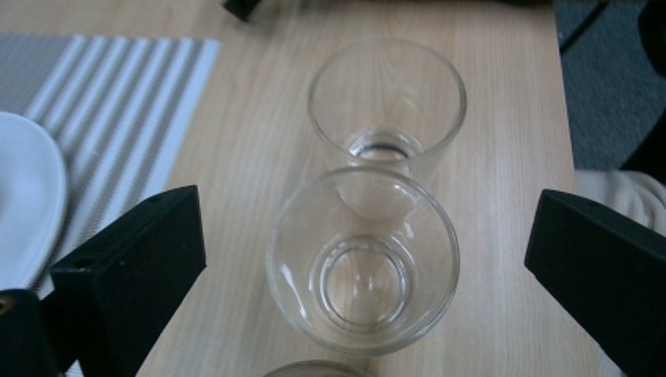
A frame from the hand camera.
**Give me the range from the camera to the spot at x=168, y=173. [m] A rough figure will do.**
roughly 0.25 m

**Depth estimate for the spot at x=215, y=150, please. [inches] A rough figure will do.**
roughly 10 in

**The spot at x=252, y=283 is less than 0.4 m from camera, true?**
yes

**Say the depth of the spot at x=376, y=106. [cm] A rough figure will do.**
roughly 22 cm

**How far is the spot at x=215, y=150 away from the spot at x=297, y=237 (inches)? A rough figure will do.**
roughly 5 in

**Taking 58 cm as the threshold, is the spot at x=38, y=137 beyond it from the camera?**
no

